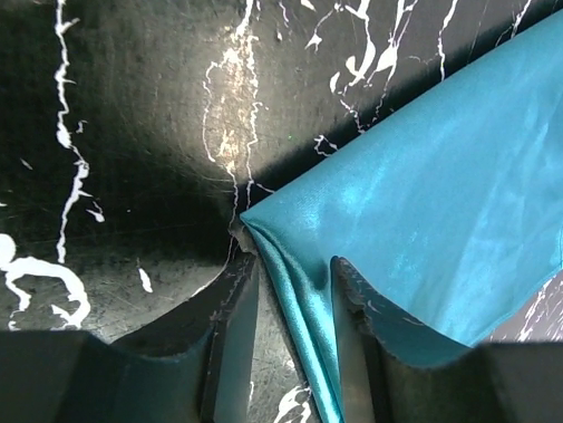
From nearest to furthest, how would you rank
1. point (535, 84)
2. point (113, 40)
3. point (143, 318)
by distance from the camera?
point (113, 40) < point (143, 318) < point (535, 84)

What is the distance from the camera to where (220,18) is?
0.357 ft

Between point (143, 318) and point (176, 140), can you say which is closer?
point (176, 140)

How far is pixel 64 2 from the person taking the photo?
9.0 cm

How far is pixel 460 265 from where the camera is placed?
25.4 cm

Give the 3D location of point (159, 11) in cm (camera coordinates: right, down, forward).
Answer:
(-2.8, -4.6, 10.0)

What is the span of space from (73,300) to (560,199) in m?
0.308

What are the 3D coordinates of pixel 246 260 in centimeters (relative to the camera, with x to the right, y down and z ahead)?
(-1.1, 1.5, 13.5)

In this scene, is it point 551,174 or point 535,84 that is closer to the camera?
point 535,84

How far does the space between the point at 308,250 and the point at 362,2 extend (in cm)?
8.2

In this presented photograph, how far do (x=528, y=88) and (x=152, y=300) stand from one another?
190 mm

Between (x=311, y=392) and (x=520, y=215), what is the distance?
171 millimetres

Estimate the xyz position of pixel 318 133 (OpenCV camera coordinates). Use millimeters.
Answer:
(12, -26, 146)

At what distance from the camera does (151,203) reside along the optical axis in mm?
122

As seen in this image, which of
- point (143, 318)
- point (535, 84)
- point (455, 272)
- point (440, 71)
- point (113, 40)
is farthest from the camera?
point (455, 272)

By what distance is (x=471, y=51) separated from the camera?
0.173 m

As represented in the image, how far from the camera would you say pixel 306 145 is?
145 mm

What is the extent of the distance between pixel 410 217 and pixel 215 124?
110 millimetres

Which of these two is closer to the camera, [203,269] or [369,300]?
[369,300]

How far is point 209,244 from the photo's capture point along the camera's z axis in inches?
5.55

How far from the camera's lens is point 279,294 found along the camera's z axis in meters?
0.160

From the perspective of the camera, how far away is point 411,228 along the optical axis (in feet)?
0.661

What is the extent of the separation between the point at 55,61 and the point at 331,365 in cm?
16.2
